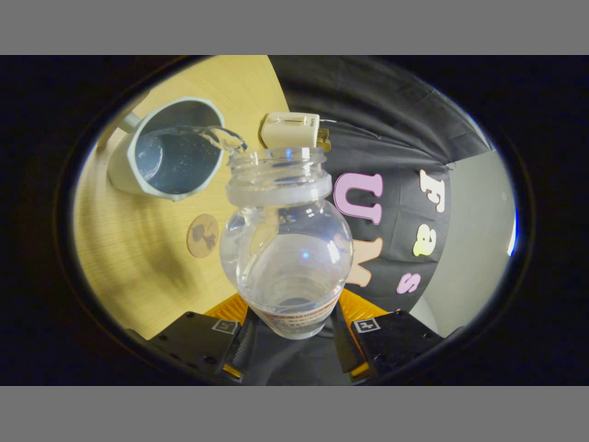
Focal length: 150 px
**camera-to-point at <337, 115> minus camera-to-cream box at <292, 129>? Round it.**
0.39 m

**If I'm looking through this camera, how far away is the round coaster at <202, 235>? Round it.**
0.24 m

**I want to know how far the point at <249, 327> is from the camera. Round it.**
0.07 m

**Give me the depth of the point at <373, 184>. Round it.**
0.84 m

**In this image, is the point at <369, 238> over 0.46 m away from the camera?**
yes

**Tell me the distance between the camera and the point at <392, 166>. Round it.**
0.83 m

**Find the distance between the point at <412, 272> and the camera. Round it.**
0.84 m

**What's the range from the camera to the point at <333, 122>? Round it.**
0.84 m

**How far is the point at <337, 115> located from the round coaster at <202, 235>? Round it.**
1.09 m

